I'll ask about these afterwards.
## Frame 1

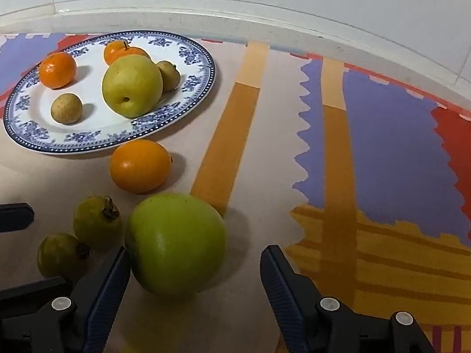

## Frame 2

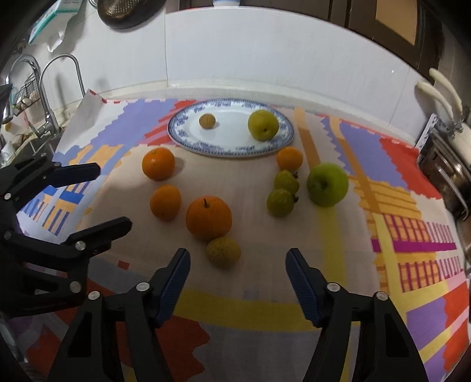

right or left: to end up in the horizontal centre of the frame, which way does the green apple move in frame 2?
left
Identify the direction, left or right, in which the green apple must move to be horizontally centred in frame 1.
right
